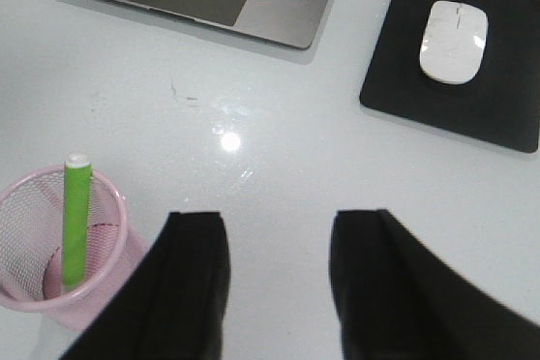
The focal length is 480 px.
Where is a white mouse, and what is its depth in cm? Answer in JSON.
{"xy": [457, 28], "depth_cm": 47.4}
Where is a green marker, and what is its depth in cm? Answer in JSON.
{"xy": [78, 170], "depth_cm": 28.8}
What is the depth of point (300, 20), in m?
0.502
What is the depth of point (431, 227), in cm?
39.0
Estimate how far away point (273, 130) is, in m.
0.440
